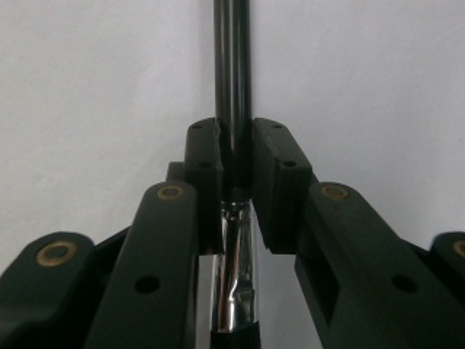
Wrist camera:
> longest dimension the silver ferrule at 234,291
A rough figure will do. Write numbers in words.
thirty-nine millimetres
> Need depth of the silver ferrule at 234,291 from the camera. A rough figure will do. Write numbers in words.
ninety-eight millimetres
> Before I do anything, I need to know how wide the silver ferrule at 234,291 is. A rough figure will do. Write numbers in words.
twelve millimetres
